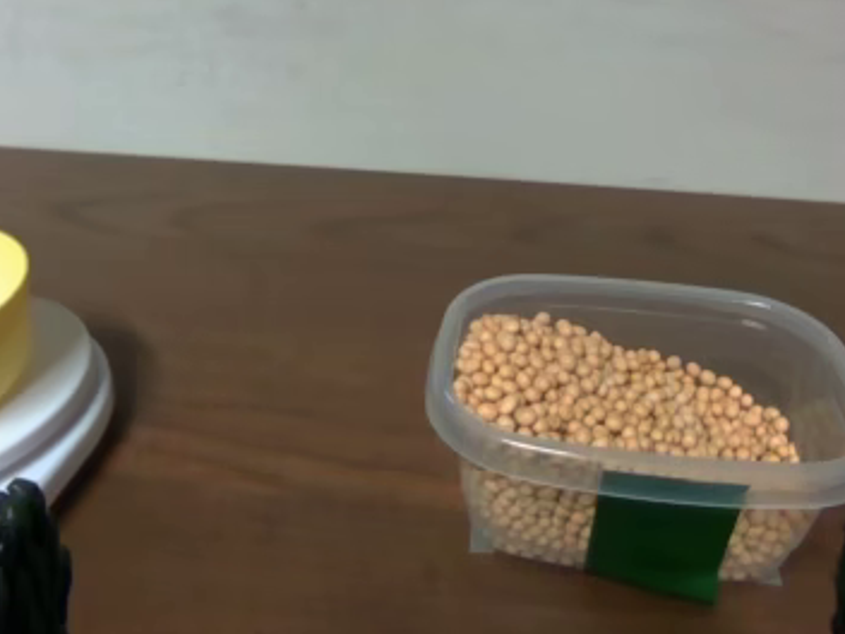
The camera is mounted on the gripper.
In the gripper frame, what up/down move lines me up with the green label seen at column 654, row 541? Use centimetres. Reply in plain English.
The up/down move of the end effector in its own frame that lines it up with the green label seen at column 654, row 541 is 11.9 cm down.

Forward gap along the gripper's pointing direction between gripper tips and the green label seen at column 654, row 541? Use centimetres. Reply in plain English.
Projected onto the approach axis, the distance from the fingertips to the green label seen at column 654, row 541 comes to 13.4 cm.

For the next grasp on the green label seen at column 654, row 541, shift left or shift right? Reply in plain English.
To reach the green label seen at column 654, row 541, the hand has to go right.

